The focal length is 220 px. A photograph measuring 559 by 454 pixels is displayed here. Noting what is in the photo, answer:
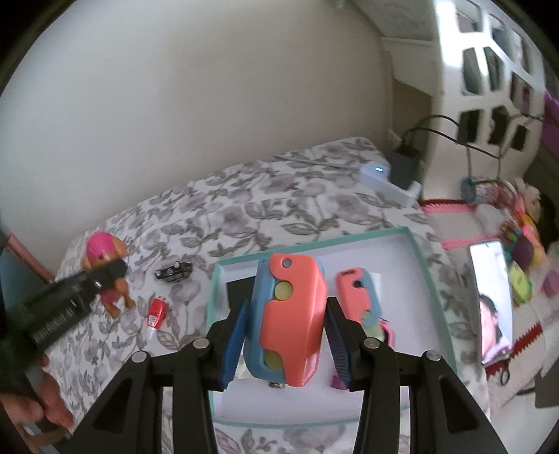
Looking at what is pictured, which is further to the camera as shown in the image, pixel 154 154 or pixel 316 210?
pixel 154 154

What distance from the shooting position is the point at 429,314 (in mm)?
221

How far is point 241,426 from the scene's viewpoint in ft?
0.593

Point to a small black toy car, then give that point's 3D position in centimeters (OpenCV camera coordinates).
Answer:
(174, 271), at (-18.6, 4.3, 33.3)

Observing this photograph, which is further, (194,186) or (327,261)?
(194,186)

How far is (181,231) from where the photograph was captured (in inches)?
16.78

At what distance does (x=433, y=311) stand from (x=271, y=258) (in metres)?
0.233

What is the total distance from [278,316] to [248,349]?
2.7 cm

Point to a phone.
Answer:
(491, 297)

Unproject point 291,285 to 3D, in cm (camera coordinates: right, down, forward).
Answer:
(0.4, 2.0, 10.9)

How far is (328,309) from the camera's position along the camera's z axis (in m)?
0.106

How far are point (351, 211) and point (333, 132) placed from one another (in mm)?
301

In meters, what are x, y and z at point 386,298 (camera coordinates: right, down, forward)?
(0.135, 0.069, 0.252)

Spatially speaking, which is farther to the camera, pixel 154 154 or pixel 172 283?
pixel 154 154

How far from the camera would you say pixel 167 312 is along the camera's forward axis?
32.1cm

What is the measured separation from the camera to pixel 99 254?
12.8 centimetres

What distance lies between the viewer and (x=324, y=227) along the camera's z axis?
0.347 meters

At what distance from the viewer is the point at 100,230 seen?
58.3 cm

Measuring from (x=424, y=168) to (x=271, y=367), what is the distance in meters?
0.385

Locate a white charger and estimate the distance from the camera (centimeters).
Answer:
[385, 182], 33.8 centimeters

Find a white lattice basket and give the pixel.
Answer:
(489,70)
